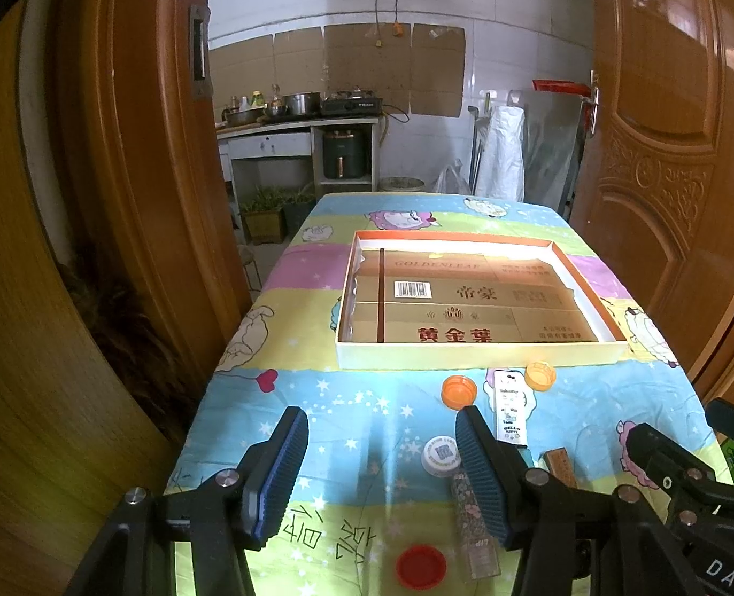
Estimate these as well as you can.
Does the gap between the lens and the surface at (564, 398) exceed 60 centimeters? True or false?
false
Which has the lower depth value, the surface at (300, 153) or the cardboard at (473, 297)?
the cardboard at (473, 297)
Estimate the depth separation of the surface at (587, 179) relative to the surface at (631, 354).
64.5 centimeters
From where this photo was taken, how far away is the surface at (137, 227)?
20.0 centimeters
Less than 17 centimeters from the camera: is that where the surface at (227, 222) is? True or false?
false
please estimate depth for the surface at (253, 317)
34.8 centimeters
